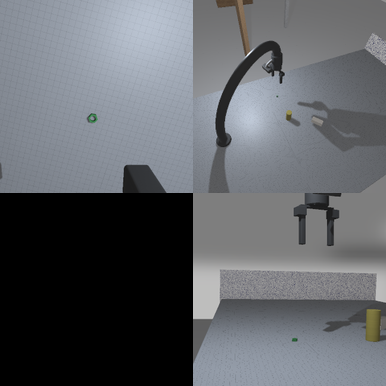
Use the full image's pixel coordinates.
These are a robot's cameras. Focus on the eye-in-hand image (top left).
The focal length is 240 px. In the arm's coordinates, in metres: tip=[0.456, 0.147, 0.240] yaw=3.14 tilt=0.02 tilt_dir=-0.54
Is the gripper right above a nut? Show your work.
Nut: pixel (93, 121)
Where the gripper would land: (69, 94)
Offset right in the image ≈ 0.037 m
Offset up in the image ≈ -0.041 m
Image right, in the arm's axes = (cos(yaw), sin(yaw)) = (cos(3.14), sin(3.14)) = (-1.000, 0.002)
Image up, in the arm's axes = (-sin(yaw), cos(yaw)) = (-0.002, -1.000)
Move = offset right × image right + offset up × image up = 0.037 × (-1.000, 0.002) + (-0.041) × (-0.002, -1.000) = (-0.037, 0.041) m
Target = tip + move = (0.456, 0.147) + (-0.037, 0.041) = (0.419, 0.188) m
Length of the move = √((-0.037)² + 0.041²) = 0.055 m
Lined up (within 0.02 m)? 0.055 ≥ 0.02, so no
